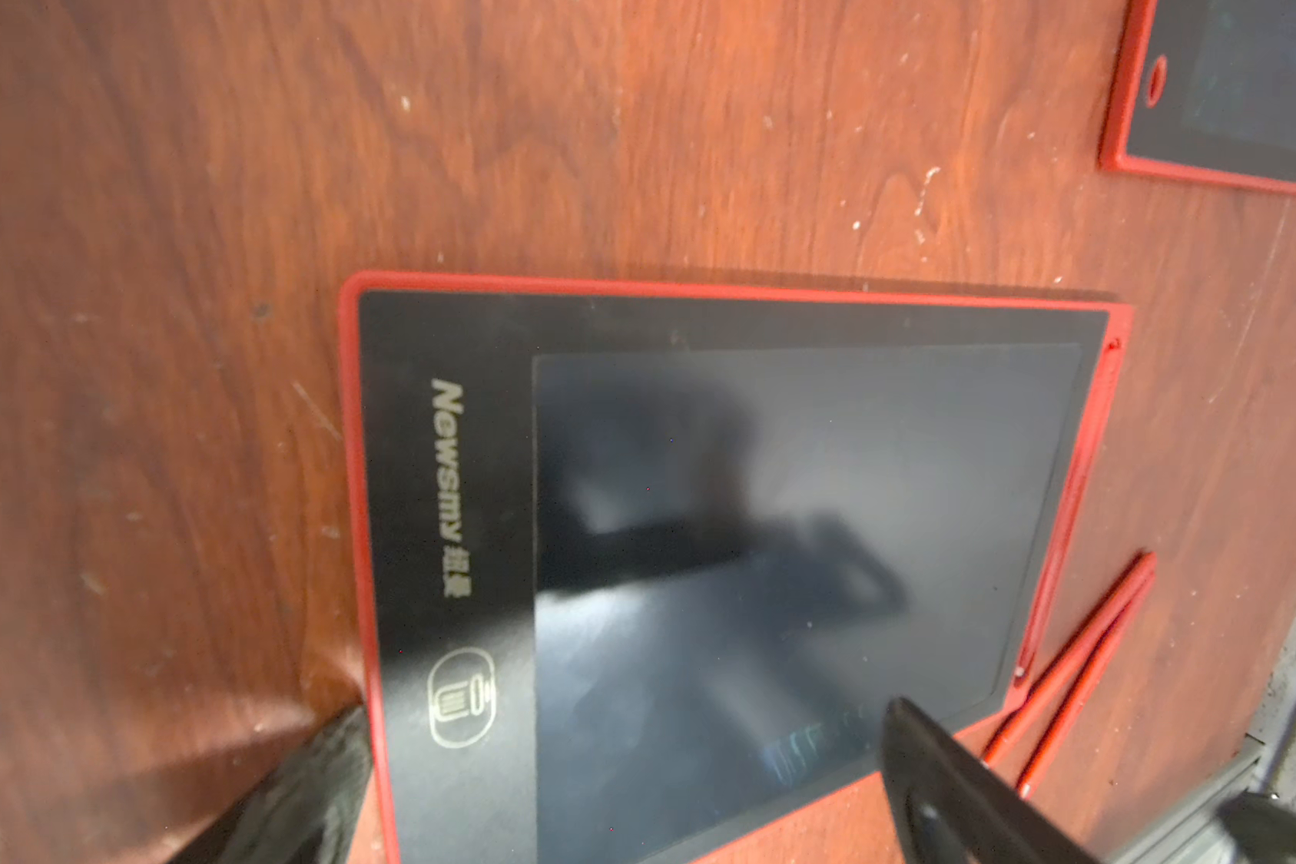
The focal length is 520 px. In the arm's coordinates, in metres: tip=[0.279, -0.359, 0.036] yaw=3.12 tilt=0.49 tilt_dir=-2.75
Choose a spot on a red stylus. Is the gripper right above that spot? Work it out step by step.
Red stylus: at (1083, 657)
Spot straight below the gripper: (601, 664)
Error right in the image ≈ 0.213 m
Error up in the image ≈ -0.071 m
Image right, in the arm's axes = (cos(yaw), sin(yaw)) = (cos(3.12), sin(3.12)) = (-1.000, 0.022)
Image up, in the arm's axes = (-sin(yaw), cos(yaw)) = (-0.022, -1.000)
Move = error right × image right + error up × image up = 0.213 × (-1.000, 0.022) + (-0.071) × (-0.022, -1.000) = (-0.211, 0.076) m
New position = tip + move = (0.279, -0.359) + (-0.211, 0.076) = (0.068, -0.283) m
Length of the move = √((-0.211)² + 0.076²) = 0.224 m
Lined up (within 0.02 m)? 0.224 ≥ 0.02, so no
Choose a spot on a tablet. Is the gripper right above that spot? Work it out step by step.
Tablet: at (714, 514)
Spot straight below the gripper: (601, 664)
Error right in the image ≈ 0.026 m
Error up in the image ≈ 0.027 m
Image right, in the arm's axes = (cos(yaw), sin(yaw)) = (cos(3.12), sin(3.12)) = (-1.000, 0.022)
Image up, in the arm's axes = (-sin(yaw), cos(yaw)) = (-0.022, -1.000)
Move = error right × image right + error up × image up = 0.026 × (-1.000, 0.022) + 0.027 × (-0.022, -1.000) = (-0.027, -0.026) m
New position = tip + move = (0.279, -0.359) + (-0.027, -0.026) = (0.252, -0.385) m
Length of the move = √((-0.027)² + (-0.026)²) = 0.037 m
Lined up (within 0.02 m)? 0.037 ≥ 0.02, so no
